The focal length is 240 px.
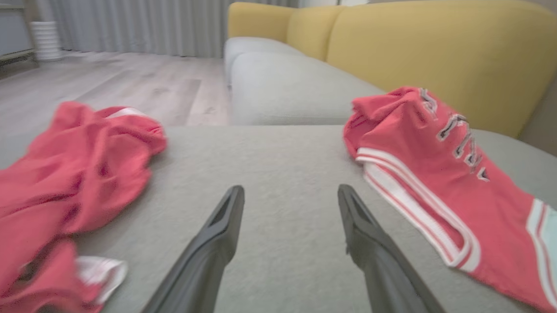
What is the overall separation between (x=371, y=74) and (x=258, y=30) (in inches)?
73.81

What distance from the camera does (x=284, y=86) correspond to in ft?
2.543

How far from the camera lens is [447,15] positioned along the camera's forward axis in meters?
0.736

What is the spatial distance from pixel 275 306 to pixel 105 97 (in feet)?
6.346

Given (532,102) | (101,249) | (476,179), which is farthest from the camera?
(532,102)

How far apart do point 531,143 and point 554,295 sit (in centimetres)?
85.0

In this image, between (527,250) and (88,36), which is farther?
(88,36)

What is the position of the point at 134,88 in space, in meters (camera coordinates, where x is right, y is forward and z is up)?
(-1.092, 1.895, 0.520)

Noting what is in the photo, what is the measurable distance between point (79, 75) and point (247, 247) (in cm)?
262.2

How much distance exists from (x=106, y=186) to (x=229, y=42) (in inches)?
89.43

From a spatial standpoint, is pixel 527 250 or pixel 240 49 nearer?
pixel 527 250

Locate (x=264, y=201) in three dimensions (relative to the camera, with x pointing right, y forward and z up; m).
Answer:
(-0.013, 0.236, -0.045)

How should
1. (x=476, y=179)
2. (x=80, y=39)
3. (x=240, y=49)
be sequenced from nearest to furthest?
(x=476, y=179), (x=240, y=49), (x=80, y=39)

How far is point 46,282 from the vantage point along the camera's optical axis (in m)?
0.127

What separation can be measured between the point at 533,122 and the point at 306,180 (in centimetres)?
93.2

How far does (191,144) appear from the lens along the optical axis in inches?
13.05

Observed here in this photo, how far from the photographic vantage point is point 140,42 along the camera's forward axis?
324.4 cm

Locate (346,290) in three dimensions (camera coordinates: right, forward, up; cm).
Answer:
(4.9, 16.4, -9.7)

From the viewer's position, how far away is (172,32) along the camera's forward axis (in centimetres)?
326.4

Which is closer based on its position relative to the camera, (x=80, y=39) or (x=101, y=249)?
(x=101, y=249)

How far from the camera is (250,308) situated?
5.92 inches

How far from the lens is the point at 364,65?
1.169 m

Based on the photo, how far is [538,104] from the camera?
71.1 cm
